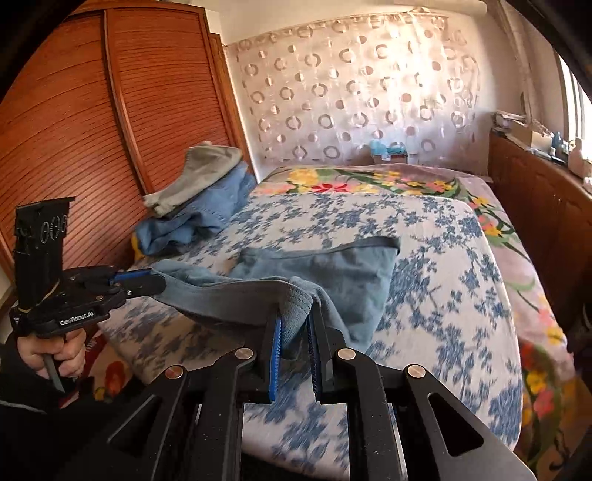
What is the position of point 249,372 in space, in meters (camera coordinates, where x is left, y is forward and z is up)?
(0.016, 0.071, -0.040)

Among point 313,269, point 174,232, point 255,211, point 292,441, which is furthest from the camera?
point 255,211

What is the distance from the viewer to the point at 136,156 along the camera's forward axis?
2.393ft

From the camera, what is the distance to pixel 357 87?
1.539 metres

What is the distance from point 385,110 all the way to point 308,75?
0.748 meters

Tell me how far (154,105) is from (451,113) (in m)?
2.108

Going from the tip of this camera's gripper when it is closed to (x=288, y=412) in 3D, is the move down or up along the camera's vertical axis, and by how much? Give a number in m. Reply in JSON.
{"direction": "down", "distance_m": 0.102}

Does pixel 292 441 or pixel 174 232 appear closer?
pixel 292 441

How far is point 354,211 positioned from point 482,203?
0.919 metres

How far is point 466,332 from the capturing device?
18.1 cm

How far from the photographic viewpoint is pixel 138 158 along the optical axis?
29.09 inches

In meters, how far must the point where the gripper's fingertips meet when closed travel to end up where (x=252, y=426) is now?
0.126

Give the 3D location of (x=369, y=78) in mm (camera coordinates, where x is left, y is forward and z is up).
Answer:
(-625, 1450, 1485)

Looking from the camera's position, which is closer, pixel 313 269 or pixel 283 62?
pixel 313 269

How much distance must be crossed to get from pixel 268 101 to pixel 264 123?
24.6cm

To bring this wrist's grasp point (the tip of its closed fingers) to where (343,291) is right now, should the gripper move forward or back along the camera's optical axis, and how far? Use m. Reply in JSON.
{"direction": "forward", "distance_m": 0.114}

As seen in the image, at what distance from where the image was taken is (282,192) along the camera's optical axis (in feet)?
4.021

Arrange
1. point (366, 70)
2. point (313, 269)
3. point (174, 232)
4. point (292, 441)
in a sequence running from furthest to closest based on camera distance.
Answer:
point (366, 70), point (174, 232), point (313, 269), point (292, 441)

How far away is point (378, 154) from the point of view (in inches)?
68.42

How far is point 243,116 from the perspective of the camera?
80.98 inches

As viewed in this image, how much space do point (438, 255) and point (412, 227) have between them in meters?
0.077

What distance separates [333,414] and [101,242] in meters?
0.934

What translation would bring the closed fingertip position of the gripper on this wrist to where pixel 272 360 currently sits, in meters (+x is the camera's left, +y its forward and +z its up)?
(0.009, -0.054, -0.001)

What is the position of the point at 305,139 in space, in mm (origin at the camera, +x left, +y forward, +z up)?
(-93, 2023, 1109)

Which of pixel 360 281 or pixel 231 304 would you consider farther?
pixel 360 281

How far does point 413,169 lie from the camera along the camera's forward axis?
119.1cm

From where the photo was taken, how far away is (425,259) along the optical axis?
279 mm
